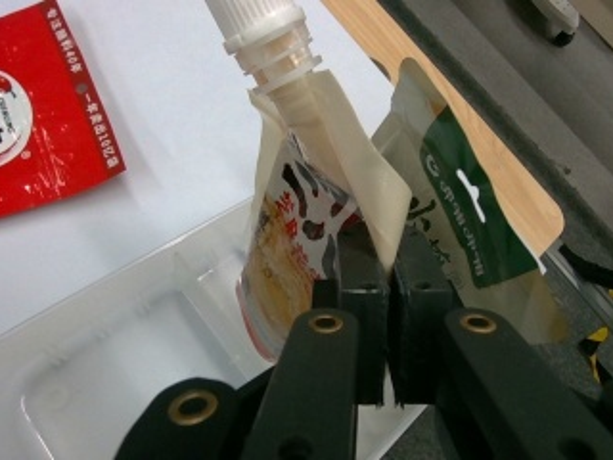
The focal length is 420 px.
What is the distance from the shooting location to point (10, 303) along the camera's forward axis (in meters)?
0.251

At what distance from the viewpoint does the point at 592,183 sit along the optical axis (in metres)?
1.283

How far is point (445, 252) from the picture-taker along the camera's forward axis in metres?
0.204

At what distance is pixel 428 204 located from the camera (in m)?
0.207

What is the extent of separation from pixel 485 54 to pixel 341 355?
1.599 metres

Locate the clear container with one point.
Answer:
(69,384)

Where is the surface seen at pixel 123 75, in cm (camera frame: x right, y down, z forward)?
(-13.8, -11.7, 32.6)

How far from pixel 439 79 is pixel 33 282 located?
1.328 ft

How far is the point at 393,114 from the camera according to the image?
21.0 cm

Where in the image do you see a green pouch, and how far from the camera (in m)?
(456, 198), 0.182 m

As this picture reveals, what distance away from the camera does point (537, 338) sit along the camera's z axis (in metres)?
0.156

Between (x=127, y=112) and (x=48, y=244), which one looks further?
(x=127, y=112)

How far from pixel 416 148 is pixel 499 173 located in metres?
0.253

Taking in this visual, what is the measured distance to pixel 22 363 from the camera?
24.0 centimetres

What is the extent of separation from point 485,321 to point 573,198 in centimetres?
142.5

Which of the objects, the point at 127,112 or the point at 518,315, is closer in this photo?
the point at 518,315

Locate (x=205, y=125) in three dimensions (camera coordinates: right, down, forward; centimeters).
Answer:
(-7.7, -8.0, 32.6)

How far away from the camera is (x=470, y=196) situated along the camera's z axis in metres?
0.168

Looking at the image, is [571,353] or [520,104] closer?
[571,353]
